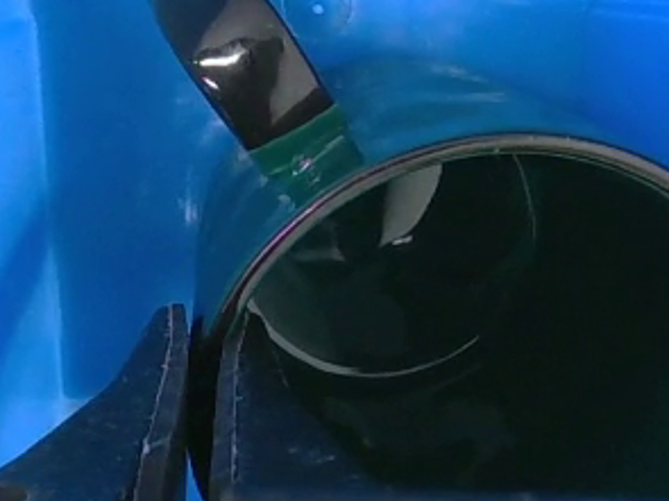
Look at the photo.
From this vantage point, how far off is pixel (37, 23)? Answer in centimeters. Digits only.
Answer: 19.0
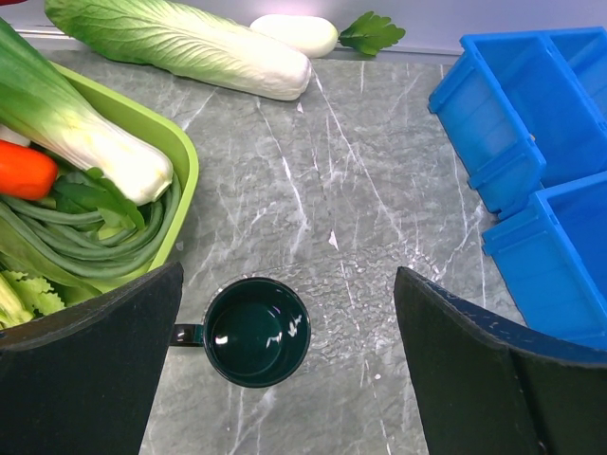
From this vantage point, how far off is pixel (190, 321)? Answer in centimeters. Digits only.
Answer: 37.6
